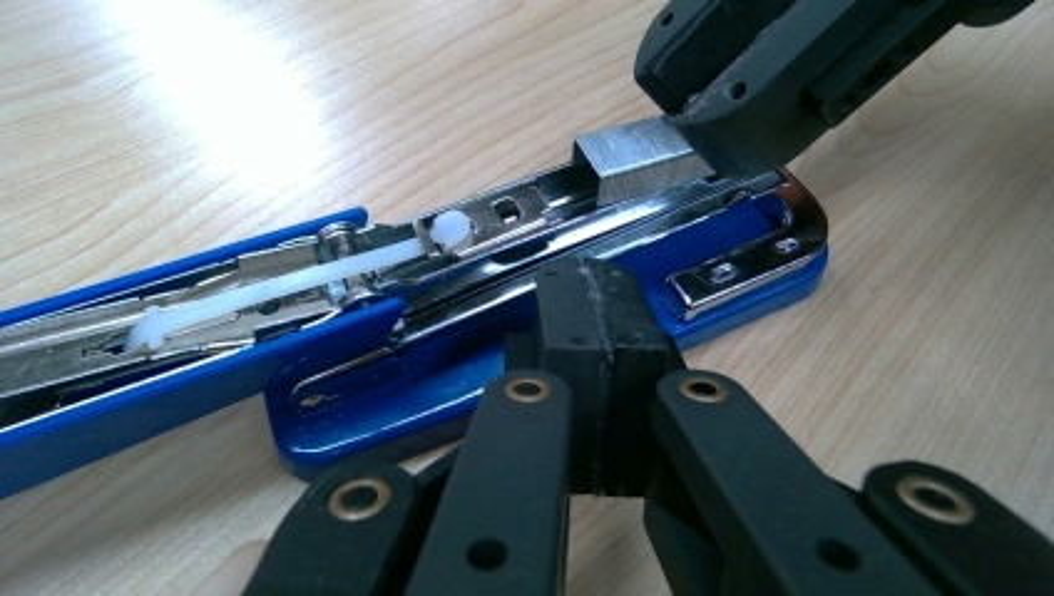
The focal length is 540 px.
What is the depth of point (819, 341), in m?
0.127
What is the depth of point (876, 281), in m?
0.137
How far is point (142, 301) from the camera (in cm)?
9.0
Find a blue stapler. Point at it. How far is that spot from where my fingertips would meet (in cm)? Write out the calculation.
Where the fingertips would meet: pixel (573, 334), depth ≈ 11.4 cm
Blue stapler: pixel (346, 316), depth ≈ 9.0 cm
Forward = object depth - fingertip depth = 9.0 - 11.4 = -2.4 cm
Right of the fingertips ≈ -4.0 cm
Down from the fingertips ≈ -0.4 cm
Total distance = √(forward² + right² + down²) = √((-2.4)² + (-4.0)² + (-0.4)²) = 4.7 cm
